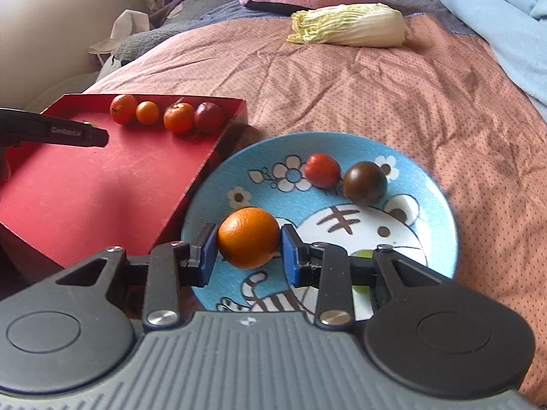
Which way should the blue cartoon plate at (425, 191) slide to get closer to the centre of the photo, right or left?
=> left
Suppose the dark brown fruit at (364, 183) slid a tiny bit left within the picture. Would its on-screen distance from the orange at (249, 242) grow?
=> no
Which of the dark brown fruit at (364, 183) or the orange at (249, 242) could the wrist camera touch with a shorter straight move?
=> the orange
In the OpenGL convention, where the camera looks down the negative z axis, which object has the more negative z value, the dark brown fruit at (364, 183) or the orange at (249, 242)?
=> the dark brown fruit
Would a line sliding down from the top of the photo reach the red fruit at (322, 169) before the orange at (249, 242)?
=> yes
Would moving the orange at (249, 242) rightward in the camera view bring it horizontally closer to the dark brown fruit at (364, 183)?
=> yes
